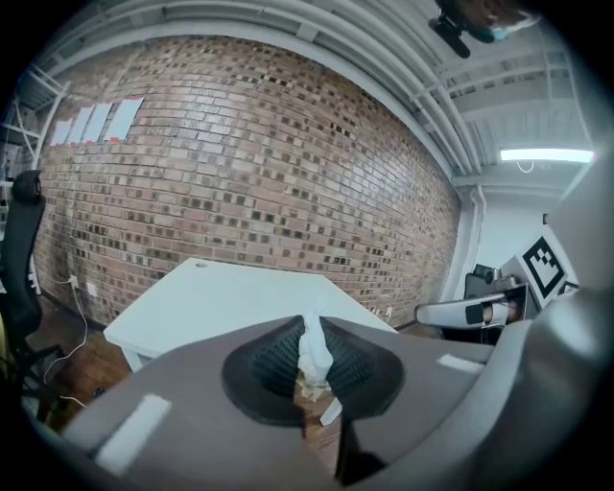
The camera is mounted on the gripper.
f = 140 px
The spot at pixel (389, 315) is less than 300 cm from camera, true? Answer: Yes.
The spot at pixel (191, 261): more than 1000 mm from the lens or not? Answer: No.
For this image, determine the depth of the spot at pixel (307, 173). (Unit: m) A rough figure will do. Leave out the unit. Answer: 0.82
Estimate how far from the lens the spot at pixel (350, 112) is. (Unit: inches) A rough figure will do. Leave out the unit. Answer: 34
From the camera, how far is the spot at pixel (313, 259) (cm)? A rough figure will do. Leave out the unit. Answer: 93
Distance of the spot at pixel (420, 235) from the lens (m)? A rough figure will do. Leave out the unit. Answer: 1.42
